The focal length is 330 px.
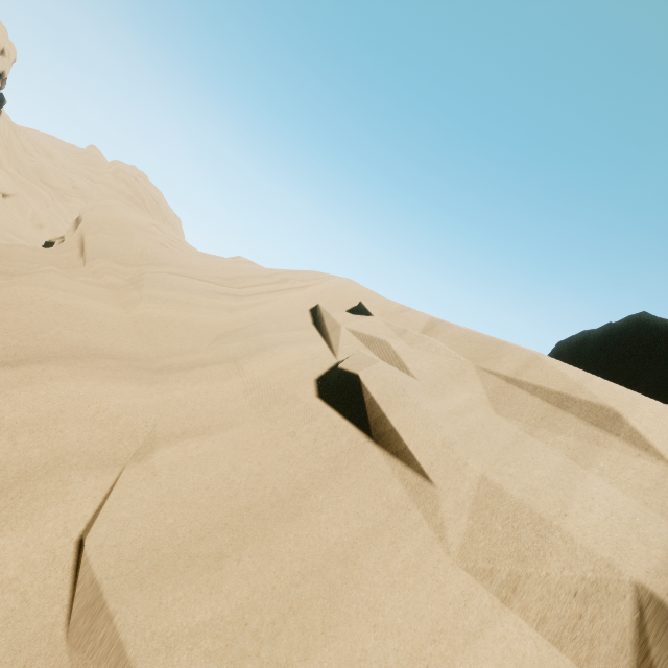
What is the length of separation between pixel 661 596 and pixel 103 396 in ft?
11.5

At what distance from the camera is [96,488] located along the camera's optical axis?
2.12 metres

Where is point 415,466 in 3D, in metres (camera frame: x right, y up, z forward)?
(0.54, -0.86, 2.18)

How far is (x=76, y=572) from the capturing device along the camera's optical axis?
5.81 feet

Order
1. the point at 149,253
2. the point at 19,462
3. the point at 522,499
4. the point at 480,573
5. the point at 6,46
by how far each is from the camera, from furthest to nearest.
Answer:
the point at 6,46 > the point at 149,253 > the point at 19,462 > the point at 522,499 > the point at 480,573

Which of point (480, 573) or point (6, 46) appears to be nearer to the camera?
point (480, 573)

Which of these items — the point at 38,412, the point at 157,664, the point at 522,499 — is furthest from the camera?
the point at 38,412

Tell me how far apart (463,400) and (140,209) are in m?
57.9

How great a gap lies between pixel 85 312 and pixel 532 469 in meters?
4.27

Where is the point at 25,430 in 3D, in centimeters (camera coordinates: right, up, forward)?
(-210, -66, 228)

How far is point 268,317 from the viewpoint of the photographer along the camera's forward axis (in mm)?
4723

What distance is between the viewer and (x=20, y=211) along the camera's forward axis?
27203 mm

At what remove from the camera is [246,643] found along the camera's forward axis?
1.49m

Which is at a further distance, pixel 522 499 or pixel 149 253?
pixel 149 253

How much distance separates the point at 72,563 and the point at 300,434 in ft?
4.85

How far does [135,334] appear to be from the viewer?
3.61 meters

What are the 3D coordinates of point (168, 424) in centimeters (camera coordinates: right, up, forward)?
(-129, -70, 260)

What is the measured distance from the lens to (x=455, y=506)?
1971 millimetres

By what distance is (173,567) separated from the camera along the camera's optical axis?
5.68 feet

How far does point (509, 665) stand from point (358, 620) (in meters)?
0.67

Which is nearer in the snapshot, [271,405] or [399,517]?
[399,517]

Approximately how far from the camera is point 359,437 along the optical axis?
248 cm

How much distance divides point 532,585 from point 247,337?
3.21 meters
